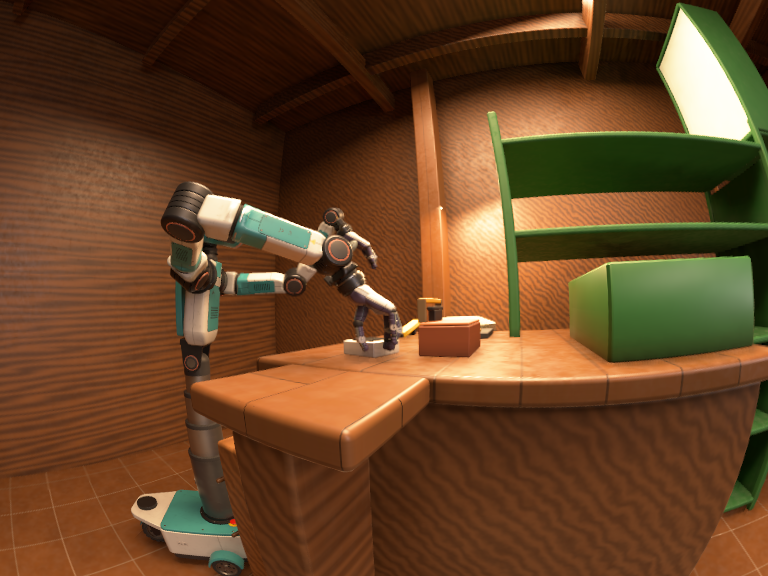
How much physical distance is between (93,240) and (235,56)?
1785 millimetres

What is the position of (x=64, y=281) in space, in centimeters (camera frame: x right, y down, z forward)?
(-199.0, -4.0, 111.3)

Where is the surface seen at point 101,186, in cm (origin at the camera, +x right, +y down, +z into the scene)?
(-192.3, -69.1, 132.3)

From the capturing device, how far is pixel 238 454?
0.347 m

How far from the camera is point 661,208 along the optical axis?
1.455 meters

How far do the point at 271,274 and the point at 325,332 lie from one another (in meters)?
1.498

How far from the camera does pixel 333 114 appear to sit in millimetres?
2755

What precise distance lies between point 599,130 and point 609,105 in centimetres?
29.7

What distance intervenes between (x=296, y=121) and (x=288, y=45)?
1.138 metres

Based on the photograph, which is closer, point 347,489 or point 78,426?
point 347,489

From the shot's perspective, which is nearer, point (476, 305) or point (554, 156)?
point (554, 156)

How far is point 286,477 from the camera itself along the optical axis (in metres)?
0.306

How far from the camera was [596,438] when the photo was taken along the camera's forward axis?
365 mm

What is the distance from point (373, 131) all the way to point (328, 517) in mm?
2811

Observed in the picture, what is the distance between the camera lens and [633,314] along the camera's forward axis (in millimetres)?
401

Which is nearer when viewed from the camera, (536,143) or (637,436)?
(637,436)

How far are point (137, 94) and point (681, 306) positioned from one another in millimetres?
3087

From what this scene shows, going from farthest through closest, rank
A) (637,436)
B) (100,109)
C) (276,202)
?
(276,202), (100,109), (637,436)

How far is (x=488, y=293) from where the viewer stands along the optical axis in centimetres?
202.9

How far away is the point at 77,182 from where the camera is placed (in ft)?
3.760

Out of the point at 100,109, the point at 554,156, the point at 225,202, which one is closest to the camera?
the point at 225,202

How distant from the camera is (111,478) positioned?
102.8 cm

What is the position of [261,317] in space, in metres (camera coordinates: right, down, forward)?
(-1.185, 0.285, 2.743)
